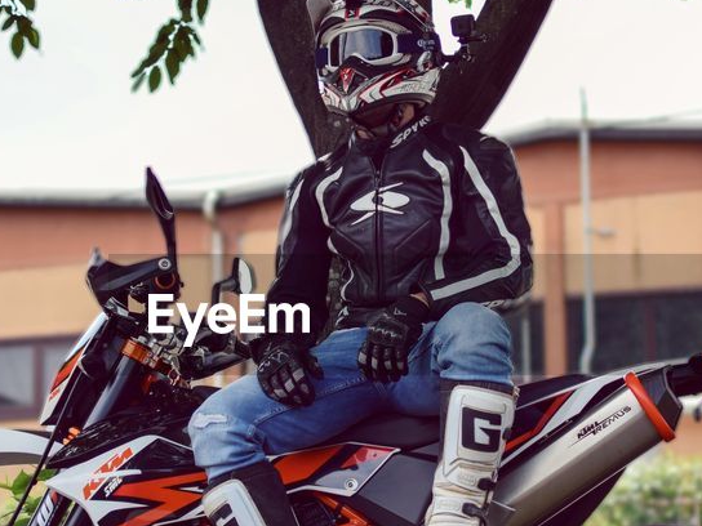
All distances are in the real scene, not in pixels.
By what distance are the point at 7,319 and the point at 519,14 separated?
74.9 feet

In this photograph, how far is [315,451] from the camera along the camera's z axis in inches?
177

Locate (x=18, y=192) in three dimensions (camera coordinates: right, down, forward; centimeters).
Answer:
(-508, -107, 2679)

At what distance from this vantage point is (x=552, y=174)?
24.0 m

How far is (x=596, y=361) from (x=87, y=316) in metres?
7.86

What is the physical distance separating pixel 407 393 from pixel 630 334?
1908 cm

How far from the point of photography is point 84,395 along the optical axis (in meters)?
4.75

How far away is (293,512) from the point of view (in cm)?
439

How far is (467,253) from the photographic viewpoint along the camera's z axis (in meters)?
4.56

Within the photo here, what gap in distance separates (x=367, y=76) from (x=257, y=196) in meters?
20.2

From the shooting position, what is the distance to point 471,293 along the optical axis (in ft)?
14.7

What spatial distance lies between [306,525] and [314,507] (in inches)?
2.0

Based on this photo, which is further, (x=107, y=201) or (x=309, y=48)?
(x=107, y=201)

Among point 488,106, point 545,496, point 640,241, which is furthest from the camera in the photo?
point 640,241

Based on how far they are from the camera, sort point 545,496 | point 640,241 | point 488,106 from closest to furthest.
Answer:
point 545,496, point 488,106, point 640,241

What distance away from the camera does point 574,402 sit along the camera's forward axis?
4377mm

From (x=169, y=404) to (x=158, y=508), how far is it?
340mm

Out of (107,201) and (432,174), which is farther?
(107,201)

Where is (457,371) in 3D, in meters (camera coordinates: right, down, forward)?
(0.26, 0.27, 4.29)

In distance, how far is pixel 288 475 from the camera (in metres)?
4.48

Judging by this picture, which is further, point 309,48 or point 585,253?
point 585,253

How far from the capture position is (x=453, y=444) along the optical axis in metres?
4.21

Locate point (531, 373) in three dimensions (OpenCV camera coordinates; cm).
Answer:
(239, 147, 2319)
